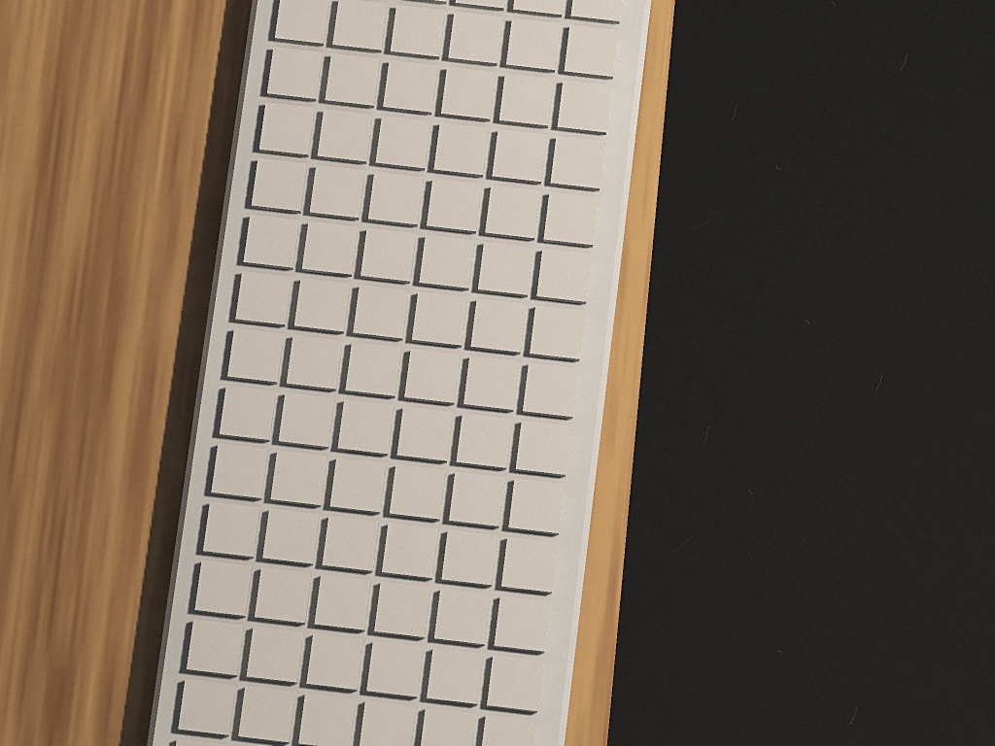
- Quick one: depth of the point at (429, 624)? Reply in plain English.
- Looking through the camera, the point at (429, 624) is about 1.20m away.
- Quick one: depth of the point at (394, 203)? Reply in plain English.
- Looking through the camera, the point at (394, 203) is about 1.22m away.
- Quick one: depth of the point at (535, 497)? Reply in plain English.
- Looking through the camera, the point at (535, 497) is about 1.20m away.
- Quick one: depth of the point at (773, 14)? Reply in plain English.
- Looking through the camera, the point at (773, 14) is about 2.12m away.
